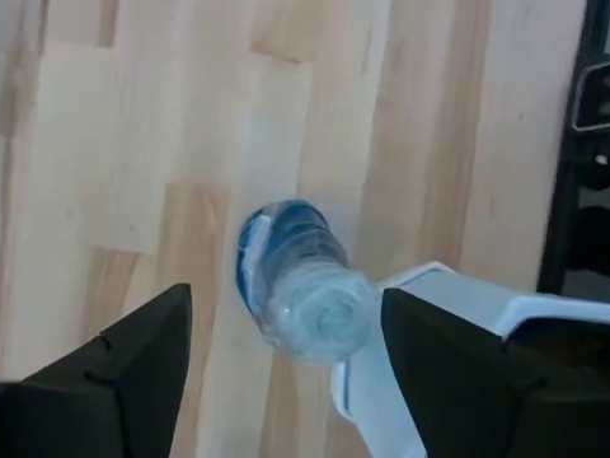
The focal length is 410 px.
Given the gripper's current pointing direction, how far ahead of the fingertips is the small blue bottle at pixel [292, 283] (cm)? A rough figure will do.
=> 2cm
